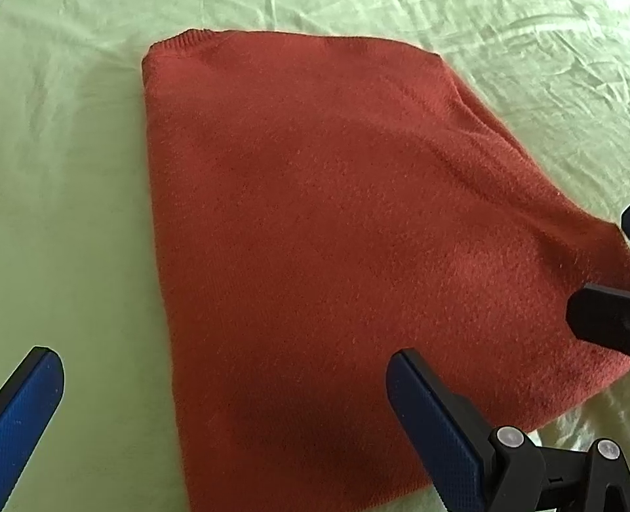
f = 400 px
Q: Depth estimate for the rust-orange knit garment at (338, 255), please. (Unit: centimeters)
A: 18.1
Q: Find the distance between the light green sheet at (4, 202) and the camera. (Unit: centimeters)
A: 22.2
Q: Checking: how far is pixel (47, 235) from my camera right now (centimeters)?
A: 21.3
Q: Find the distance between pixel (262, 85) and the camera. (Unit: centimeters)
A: 25.2
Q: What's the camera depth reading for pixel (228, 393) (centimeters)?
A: 14.7
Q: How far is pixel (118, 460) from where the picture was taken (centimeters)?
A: 15.2
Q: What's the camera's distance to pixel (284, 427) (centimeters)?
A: 14.5
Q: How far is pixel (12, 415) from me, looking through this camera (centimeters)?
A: 6.9
